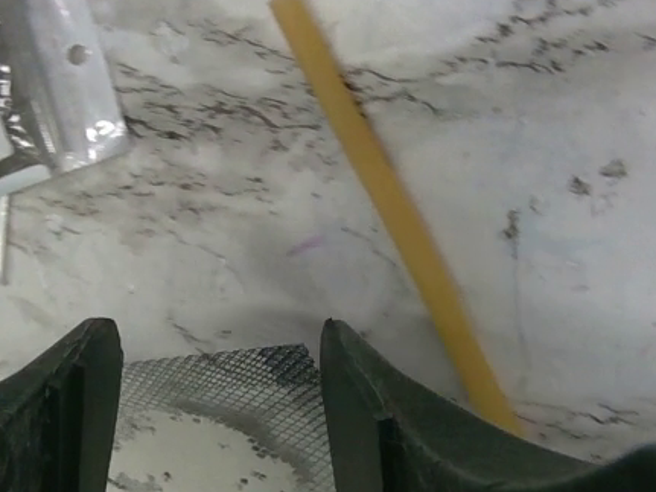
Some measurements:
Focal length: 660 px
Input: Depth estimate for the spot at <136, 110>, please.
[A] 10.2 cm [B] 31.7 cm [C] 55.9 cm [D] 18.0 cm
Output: [D] 18.0 cm
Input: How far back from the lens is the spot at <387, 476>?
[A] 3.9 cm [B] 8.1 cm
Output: [B] 8.1 cm
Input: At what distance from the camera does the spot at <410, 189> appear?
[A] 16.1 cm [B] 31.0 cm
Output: [A] 16.1 cm
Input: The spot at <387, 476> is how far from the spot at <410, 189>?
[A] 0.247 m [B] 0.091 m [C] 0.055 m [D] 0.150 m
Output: [B] 0.091 m
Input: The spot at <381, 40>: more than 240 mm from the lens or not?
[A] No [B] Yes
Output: [A] No
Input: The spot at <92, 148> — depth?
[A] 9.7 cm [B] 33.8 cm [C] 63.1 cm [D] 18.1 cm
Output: [D] 18.1 cm
